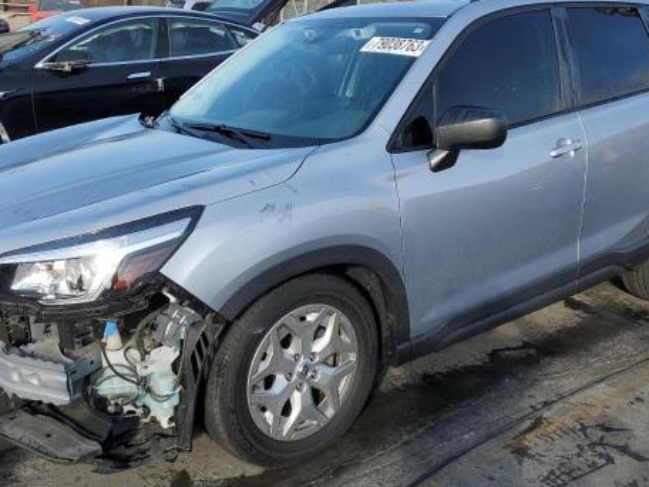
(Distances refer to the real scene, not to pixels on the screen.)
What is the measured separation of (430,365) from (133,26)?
503 centimetres

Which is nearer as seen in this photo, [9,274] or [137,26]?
[9,274]

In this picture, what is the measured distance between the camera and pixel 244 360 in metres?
2.70

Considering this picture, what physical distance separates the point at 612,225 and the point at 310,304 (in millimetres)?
2043

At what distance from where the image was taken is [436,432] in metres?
3.31

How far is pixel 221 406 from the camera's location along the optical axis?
2.72 meters

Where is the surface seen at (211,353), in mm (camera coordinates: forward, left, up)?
(2669, 397, -386)

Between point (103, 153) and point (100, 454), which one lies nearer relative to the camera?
point (100, 454)

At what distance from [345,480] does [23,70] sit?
17.5ft

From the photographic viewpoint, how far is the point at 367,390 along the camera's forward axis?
10.4 feet

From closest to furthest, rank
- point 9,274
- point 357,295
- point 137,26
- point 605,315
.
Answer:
point 9,274
point 357,295
point 605,315
point 137,26

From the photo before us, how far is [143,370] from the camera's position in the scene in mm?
2663

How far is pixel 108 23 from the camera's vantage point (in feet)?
23.6

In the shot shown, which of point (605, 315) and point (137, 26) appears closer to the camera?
point (605, 315)

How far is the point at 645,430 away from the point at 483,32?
6.30 feet

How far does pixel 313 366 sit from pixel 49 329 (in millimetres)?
986

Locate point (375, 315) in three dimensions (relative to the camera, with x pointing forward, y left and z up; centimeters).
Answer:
(313, -21, -30)

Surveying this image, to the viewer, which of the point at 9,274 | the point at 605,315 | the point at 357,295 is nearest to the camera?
the point at 9,274

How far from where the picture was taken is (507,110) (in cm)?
351

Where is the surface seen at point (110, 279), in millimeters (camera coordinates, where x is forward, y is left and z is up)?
(2482, 702, -118)

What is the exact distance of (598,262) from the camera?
407cm

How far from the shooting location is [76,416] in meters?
2.67

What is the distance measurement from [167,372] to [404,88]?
151 cm
